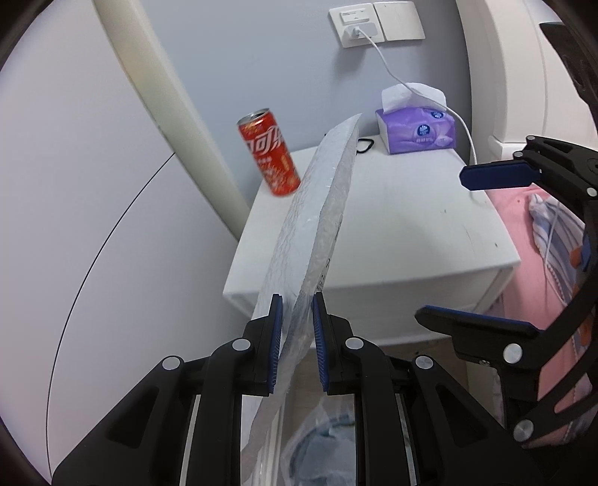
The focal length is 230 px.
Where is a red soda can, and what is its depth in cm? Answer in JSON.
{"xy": [260, 132], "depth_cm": 29.6}
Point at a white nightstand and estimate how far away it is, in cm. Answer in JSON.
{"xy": [420, 240], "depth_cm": 22.9}
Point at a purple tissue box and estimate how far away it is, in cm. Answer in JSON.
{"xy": [410, 129], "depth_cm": 31.4}
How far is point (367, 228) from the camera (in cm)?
27.1
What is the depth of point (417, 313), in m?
0.08
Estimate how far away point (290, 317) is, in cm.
11.3
